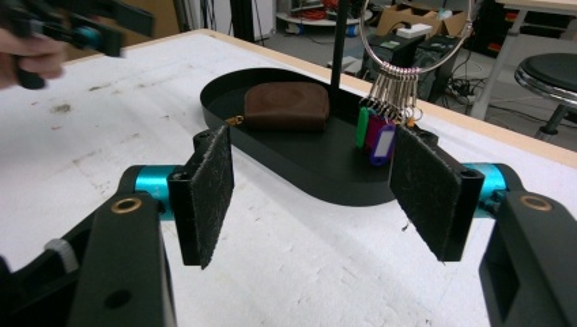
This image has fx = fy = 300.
Which is closer to where the photo was taken from, the point at column 470, row 285 or the point at column 79, row 94?
a. the point at column 470, row 285
b. the point at column 79, row 94
Answer:
a
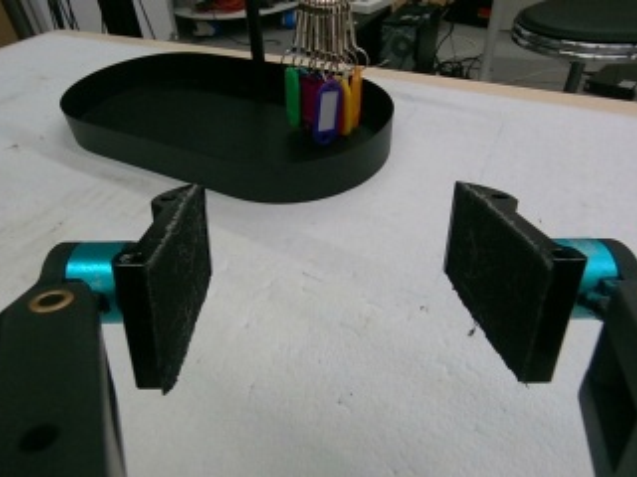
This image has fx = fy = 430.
Which is closer to where the photo was taken from, the point at column 413, row 26 or the point at column 106, row 144?
a. the point at column 106, row 144
b. the point at column 413, row 26
Answer:
a
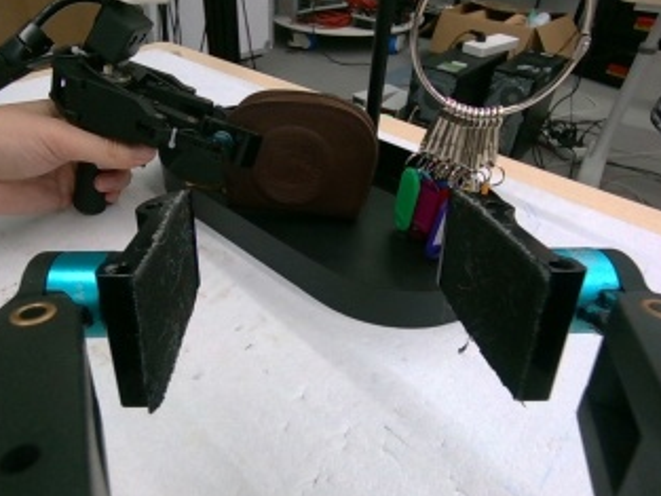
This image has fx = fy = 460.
Which is closer to where the photo was taken from, the point at column 421, row 243 or the point at column 212, row 22?
a. the point at column 212, row 22
b. the point at column 421, row 243
Answer:
b
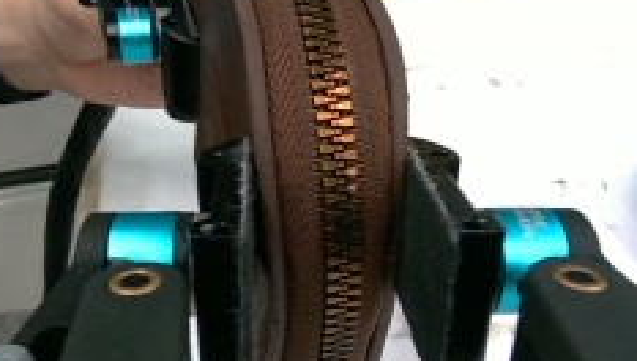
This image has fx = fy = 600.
Which is closer to where the photo was taken from, the point at column 75, row 201 or the point at column 340, row 72?
a. the point at column 75, row 201
b. the point at column 340, row 72
Answer:
b
